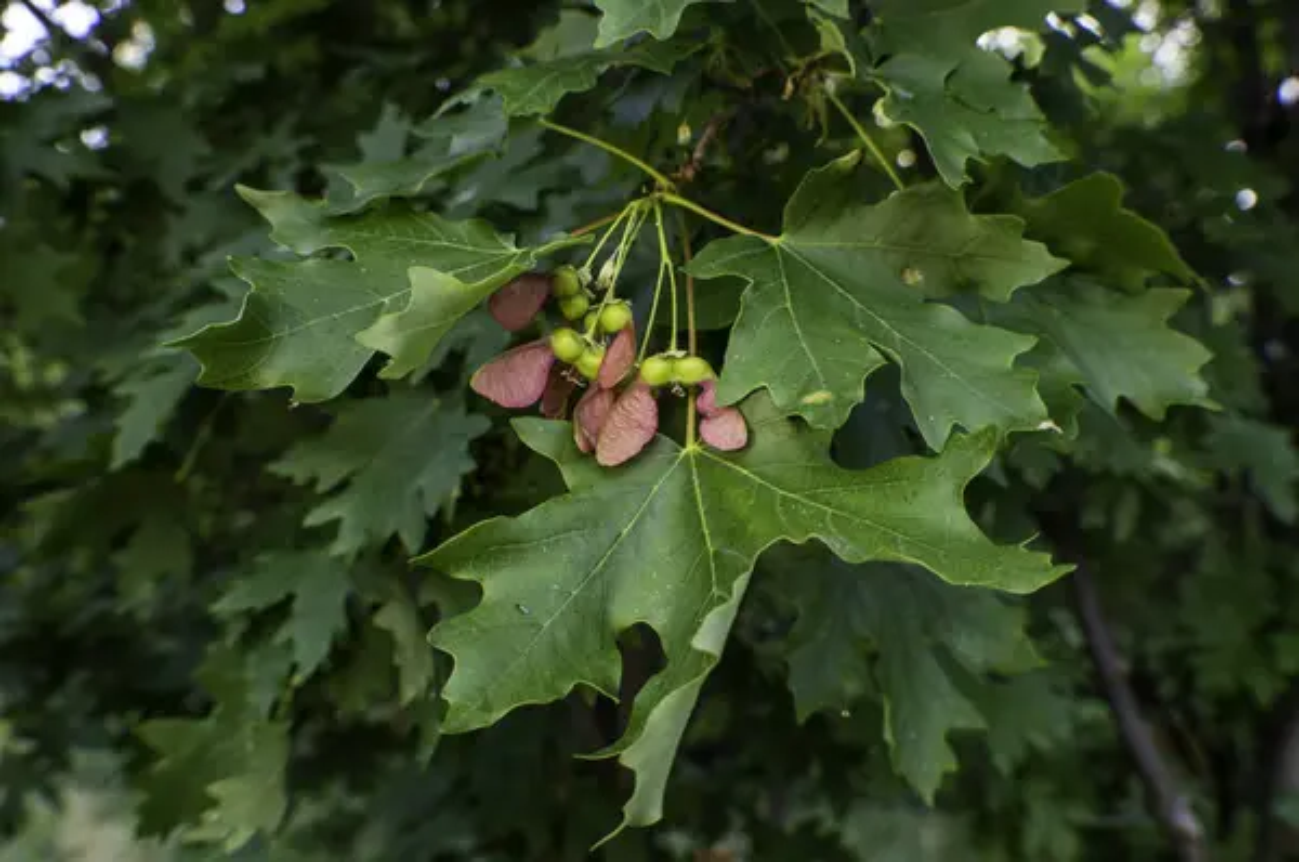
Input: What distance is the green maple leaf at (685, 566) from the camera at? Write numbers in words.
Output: thirty-three centimetres
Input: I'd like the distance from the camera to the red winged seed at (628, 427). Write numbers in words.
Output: thirty-four centimetres
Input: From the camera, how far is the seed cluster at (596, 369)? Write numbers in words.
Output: thirty-five centimetres
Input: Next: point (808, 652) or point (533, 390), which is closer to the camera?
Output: point (533, 390)
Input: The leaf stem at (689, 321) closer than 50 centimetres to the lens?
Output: yes
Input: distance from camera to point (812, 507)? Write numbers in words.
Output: thirty-three centimetres
